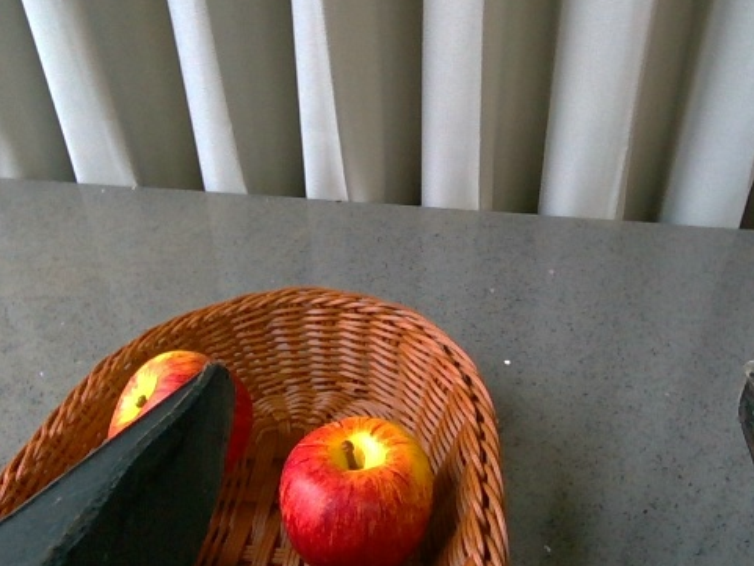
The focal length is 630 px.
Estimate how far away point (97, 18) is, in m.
0.623
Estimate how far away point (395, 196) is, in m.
0.722
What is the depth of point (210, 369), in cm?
9.7
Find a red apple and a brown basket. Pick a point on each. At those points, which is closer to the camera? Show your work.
Red apple: pixel (356, 477), depth ≈ 27.9 cm
Brown basket: pixel (319, 355), depth ≈ 43.0 cm
Compare the depths: 27.9 < 43.0
Closer to the camera: red apple
